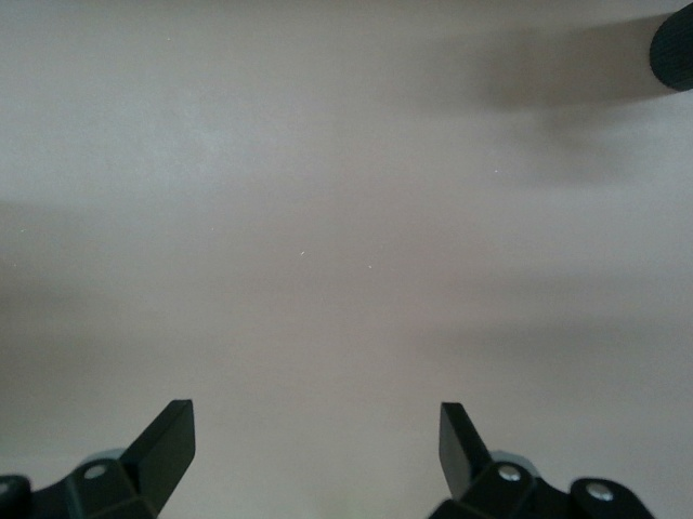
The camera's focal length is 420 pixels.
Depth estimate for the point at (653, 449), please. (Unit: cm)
60.8 centimeters

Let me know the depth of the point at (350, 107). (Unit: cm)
55.0 centimeters

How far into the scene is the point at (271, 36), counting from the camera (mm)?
539 millimeters

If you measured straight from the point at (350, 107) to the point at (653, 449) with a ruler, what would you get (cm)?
65.5 centimeters

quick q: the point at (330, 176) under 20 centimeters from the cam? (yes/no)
no

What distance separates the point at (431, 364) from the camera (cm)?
60.3 centimeters

